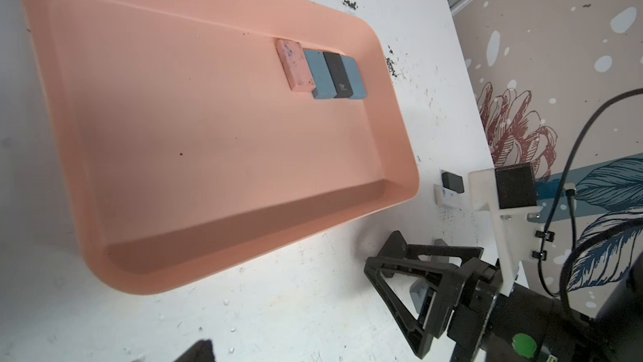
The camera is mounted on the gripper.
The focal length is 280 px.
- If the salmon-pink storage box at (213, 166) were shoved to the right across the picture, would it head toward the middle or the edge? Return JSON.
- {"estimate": "the middle"}
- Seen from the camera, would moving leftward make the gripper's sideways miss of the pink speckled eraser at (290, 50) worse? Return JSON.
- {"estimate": "no"}
